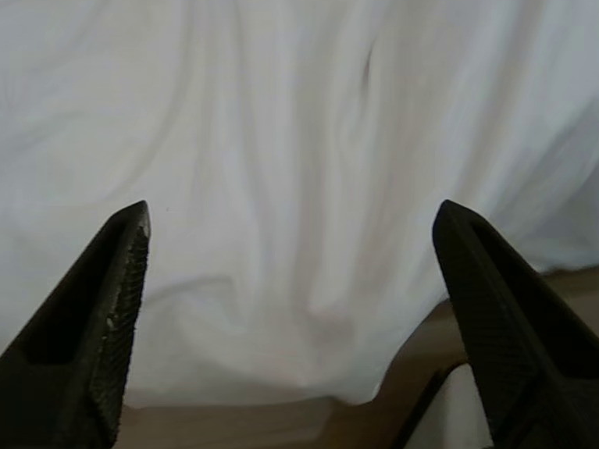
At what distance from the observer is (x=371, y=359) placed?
0.836ft

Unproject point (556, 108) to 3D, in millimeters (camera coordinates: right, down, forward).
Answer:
(123, -56, 260)

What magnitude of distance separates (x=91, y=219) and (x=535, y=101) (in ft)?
0.711

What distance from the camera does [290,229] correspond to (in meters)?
0.244

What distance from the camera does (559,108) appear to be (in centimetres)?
26.1

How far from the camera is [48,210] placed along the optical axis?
9.00 inches

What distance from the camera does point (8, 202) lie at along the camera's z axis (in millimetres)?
231

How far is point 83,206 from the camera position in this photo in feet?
0.750

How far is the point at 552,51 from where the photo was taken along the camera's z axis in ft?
0.873

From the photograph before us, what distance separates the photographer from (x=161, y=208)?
231 mm

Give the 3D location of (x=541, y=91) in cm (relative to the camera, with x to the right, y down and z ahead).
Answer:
(11.6, -6.4, 25.8)

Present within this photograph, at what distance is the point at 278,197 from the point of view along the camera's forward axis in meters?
0.243

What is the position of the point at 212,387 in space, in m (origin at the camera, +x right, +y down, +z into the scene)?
(-0.045, 0.084, 0.255)
